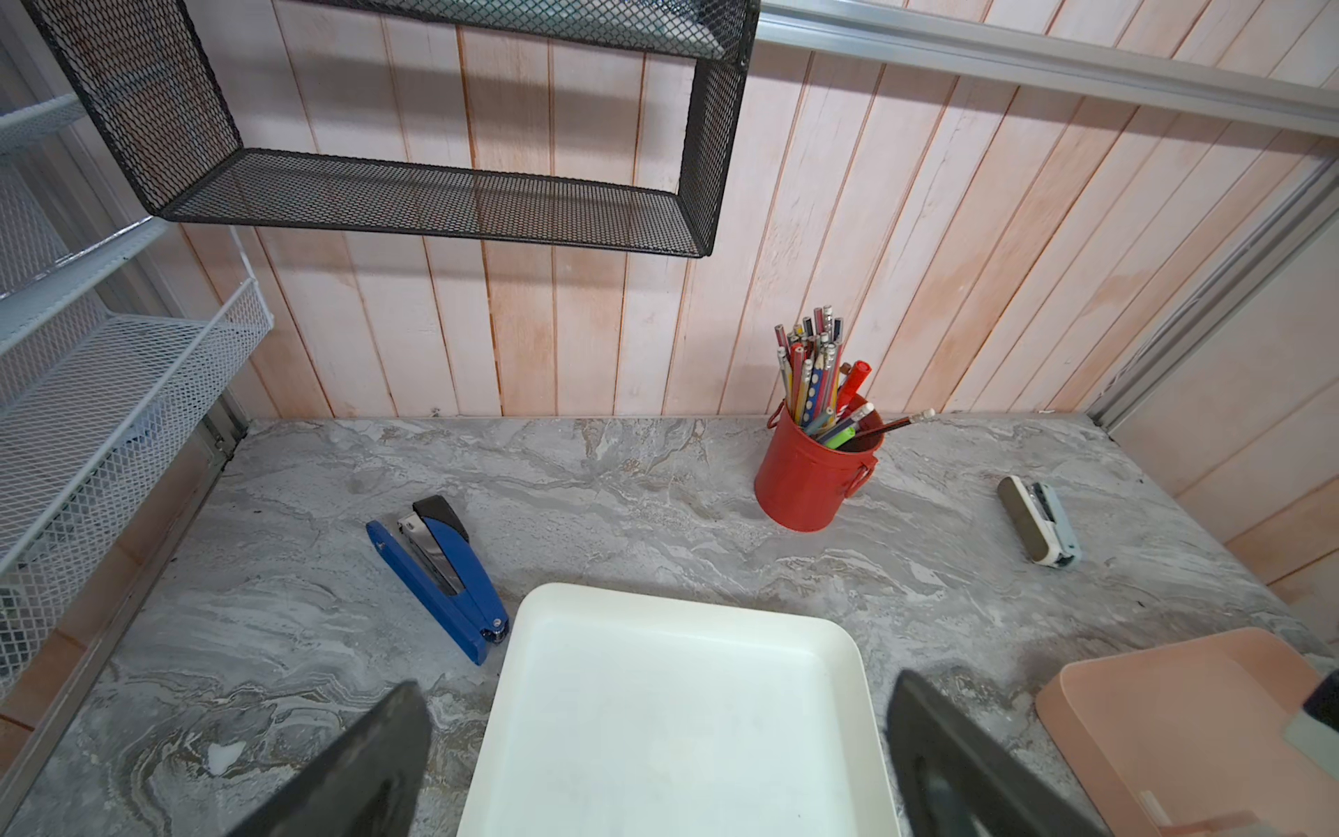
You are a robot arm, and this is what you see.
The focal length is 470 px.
Q1. Determine the physical width of the small grey stapler at pixel (1040, 528). In cm, please.
A1. 5.5 centimetres

Q2. Which is closest to the camera between the blue stapler at pixel (441, 573) and the small grey stapler at pixel (1040, 528)?
A2. The blue stapler

Q3. The white box is how far from the camera in cm?
A3. 35.0 centimetres

